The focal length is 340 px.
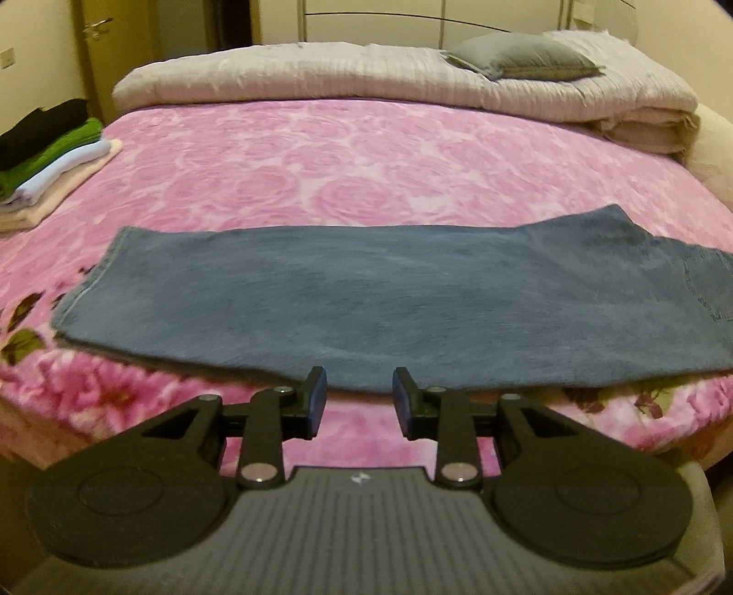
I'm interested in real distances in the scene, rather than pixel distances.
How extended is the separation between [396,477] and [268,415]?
0.131ft

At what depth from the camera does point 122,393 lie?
0.208 metres

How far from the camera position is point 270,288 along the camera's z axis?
25.9 cm

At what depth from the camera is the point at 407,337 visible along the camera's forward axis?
0.233m

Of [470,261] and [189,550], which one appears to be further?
[470,261]

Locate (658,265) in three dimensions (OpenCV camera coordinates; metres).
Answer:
(0.346, -0.041, 0.293)

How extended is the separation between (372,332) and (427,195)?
230mm

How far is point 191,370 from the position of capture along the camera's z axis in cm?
22.5

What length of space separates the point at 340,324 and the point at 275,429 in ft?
0.528

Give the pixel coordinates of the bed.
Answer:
(367,160)

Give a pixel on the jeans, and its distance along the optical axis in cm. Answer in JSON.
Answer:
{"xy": [367, 298], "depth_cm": 25.3}

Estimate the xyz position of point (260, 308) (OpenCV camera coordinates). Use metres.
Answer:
(-0.079, 0.006, 0.246)

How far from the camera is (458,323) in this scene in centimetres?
24.0

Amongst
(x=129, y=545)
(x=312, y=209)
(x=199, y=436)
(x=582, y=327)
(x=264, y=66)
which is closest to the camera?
(x=129, y=545)

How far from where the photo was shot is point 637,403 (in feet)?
0.683

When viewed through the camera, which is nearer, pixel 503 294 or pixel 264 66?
pixel 503 294

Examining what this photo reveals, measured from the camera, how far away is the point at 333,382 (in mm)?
211

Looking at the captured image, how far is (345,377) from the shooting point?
0.699 ft

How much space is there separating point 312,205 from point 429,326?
210mm
